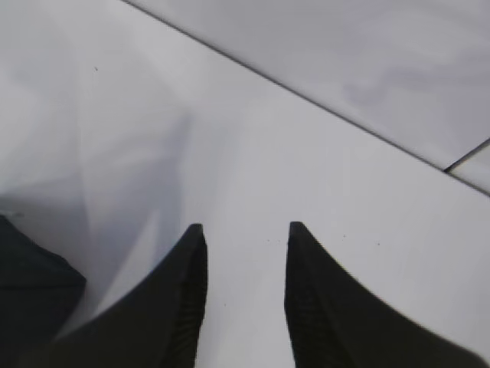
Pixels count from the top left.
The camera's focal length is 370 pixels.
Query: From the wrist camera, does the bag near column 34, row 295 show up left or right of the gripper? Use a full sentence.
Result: To bring the tool in line with the bag near column 34, row 295, nudge it left.
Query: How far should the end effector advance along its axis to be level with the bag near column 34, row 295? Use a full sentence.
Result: Projected onto the approach axis, the distance from the fingertips to the bag near column 34, row 295 comes to 8.7 cm.
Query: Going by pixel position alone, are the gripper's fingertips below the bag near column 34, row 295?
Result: No.
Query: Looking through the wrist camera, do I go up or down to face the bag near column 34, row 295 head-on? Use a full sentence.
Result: To point straight at the bag near column 34, row 295, the robot's hand shifts in its camera picture down.
